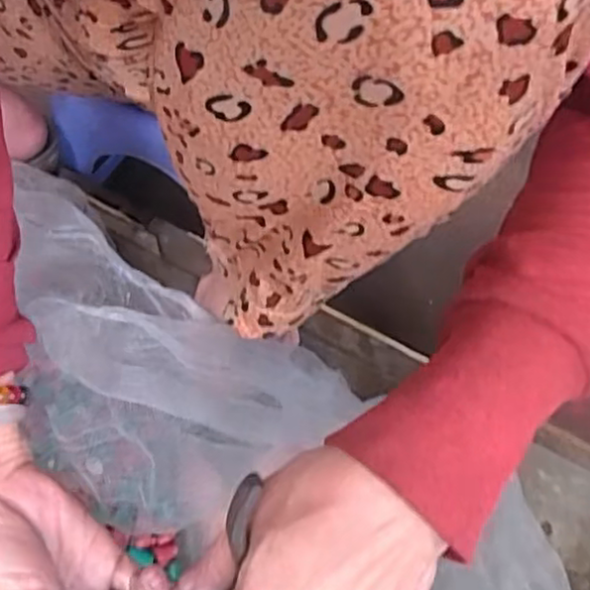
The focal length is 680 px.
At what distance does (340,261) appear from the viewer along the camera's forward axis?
10.05 inches

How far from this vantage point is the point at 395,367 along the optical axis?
0.53 metres

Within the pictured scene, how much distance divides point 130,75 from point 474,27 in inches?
13.33

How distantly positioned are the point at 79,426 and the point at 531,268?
24.1 centimetres

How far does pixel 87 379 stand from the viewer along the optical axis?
1.226ft

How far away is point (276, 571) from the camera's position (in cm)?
26.3

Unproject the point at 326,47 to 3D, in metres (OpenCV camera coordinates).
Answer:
(0.006, -0.054, 0.149)

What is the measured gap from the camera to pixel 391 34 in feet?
0.47

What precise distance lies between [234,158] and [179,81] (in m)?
0.03

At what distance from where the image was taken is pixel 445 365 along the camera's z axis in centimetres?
26.7

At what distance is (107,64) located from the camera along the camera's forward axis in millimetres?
426

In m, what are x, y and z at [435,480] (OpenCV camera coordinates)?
(0.047, 0.065, 0.257)

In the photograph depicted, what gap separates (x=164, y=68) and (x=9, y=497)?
22.6 cm

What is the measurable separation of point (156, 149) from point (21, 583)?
363mm

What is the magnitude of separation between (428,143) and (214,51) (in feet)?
0.19

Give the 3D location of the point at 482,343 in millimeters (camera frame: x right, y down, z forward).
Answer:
(65, 17, 267)

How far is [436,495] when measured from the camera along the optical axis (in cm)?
25.7

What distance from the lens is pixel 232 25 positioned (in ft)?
0.51
